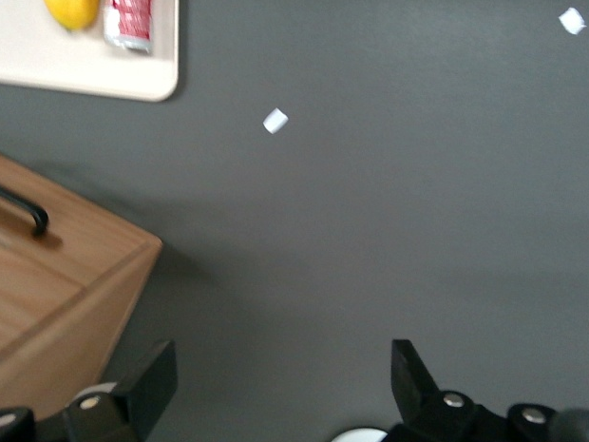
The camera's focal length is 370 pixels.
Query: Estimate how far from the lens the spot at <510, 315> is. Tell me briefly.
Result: Approximately 21.7 inches.
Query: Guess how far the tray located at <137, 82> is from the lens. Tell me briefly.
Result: Close to 18.5 inches.
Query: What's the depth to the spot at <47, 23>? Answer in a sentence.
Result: The spot at <47, 23> sits about 18.0 inches away.
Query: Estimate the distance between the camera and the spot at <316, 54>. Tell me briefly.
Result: Around 17.8 inches.
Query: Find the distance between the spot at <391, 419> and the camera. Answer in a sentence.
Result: The camera is 24.4 inches from the spot at <391, 419>.
